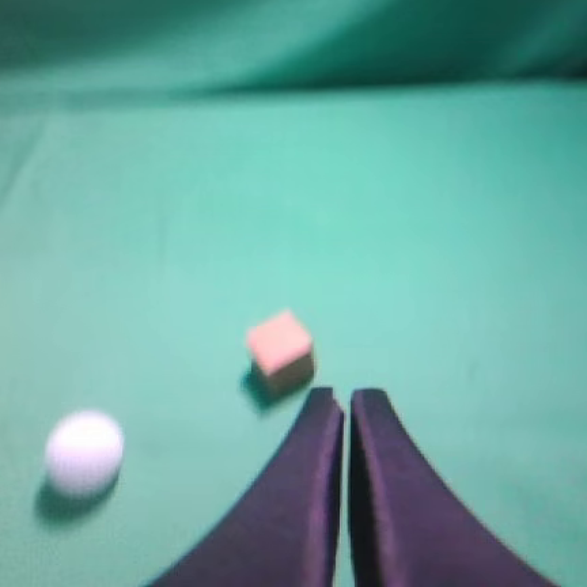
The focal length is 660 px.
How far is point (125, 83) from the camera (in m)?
0.65
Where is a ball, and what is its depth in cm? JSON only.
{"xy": [86, 443], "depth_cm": 34.9}
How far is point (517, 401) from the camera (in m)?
0.39
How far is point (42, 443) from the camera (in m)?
0.39
